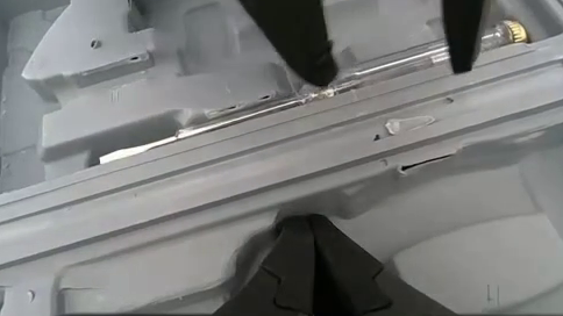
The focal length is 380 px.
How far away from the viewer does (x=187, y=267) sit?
0.306 ft

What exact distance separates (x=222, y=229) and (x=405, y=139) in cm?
5.3

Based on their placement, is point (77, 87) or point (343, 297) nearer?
point (343, 297)

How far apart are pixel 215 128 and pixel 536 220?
3.72 inches

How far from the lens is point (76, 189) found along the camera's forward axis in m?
0.10

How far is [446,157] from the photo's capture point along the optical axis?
10.0 cm

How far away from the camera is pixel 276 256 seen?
78 millimetres

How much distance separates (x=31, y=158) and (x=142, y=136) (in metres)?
0.05

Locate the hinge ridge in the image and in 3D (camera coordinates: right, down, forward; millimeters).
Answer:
(393, 134), at (30, -6, 100)

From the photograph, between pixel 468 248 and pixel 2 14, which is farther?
pixel 2 14

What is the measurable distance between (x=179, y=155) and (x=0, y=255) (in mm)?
52

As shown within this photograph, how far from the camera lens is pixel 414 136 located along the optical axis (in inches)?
3.91

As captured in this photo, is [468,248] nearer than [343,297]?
No

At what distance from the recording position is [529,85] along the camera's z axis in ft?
0.34

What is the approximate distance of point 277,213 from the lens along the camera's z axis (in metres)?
0.10

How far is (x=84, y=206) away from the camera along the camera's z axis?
0.10 m

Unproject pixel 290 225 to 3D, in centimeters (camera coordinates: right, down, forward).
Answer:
(0.2, 1.8, 9.7)

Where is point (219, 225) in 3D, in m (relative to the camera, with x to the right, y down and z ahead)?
(-0.016, 0.018, 0.096)
